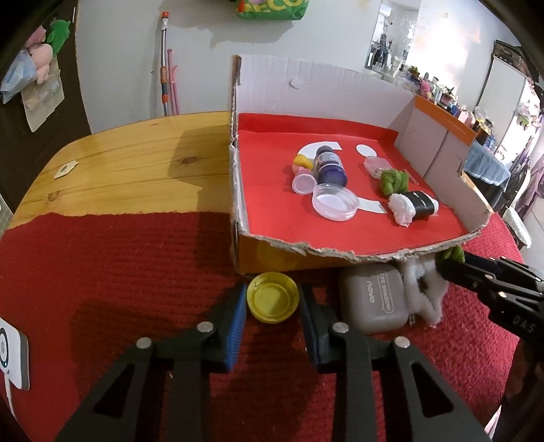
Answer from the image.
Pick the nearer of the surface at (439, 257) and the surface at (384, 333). the surface at (384, 333)
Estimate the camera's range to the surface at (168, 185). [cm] 18.6 centimetres
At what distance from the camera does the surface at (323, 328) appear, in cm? 7.8 centimetres
